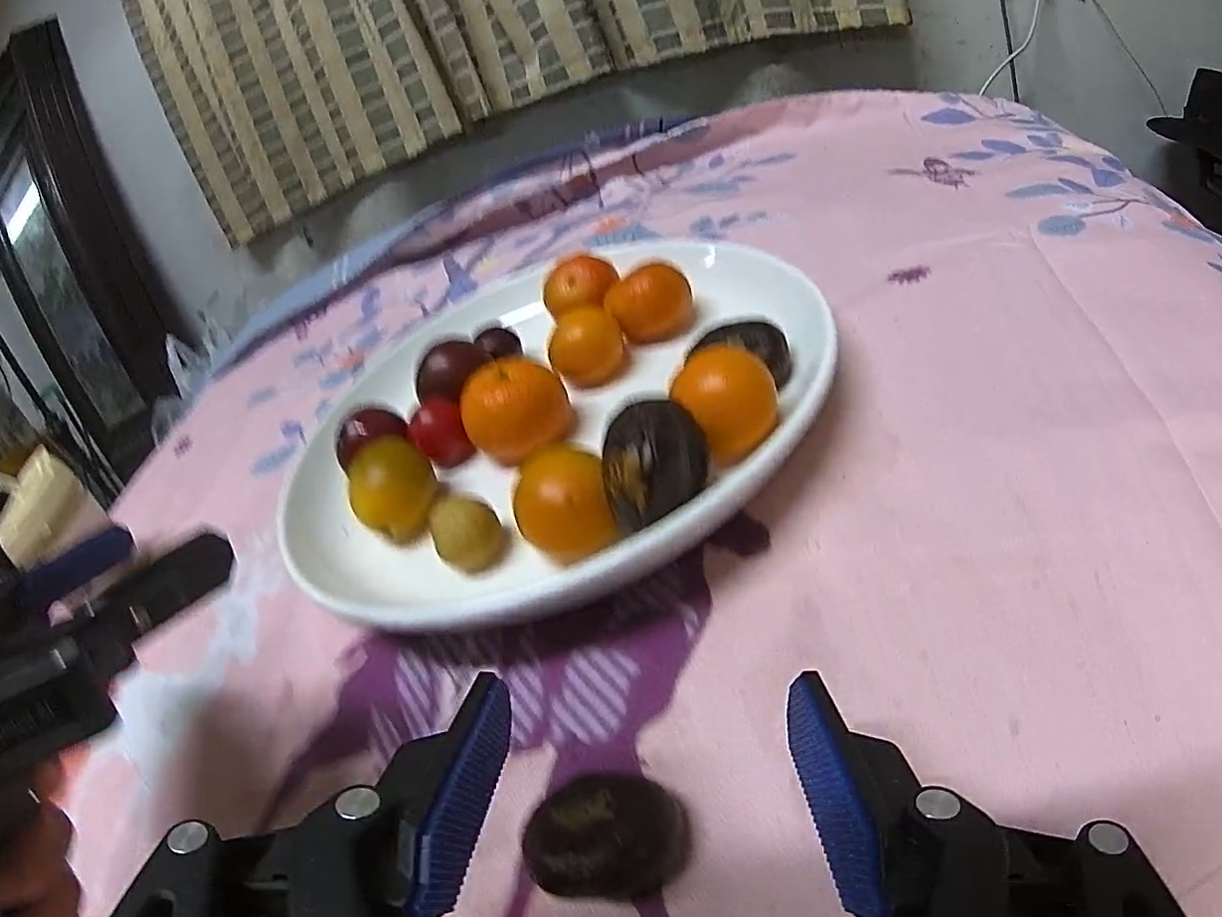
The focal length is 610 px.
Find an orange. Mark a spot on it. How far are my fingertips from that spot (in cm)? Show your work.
Where the fingertips would meet: pixel (656, 699), depth ~ 12.9 cm
Orange: pixel (511, 402), depth ~ 23.4 cm
Forward = object depth - fingertip depth = 23.4 - 12.9 = 10.5 cm
Right of the fingertips ~ -5.6 cm
Down from the fingertips ~ -8.7 cm
Total distance = sqrt(forward**2 + right**2 + down**2) = sqrt(10.5**2 + (-5.6)**2 + (-8.7)**2) = 14.7 cm
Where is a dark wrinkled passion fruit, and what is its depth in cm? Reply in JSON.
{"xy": [755, 335], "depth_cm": 23.0}
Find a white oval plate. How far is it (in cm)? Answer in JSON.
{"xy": [362, 577], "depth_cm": 22.9}
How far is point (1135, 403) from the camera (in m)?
0.174
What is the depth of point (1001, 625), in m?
0.148
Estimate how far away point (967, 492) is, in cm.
18.0
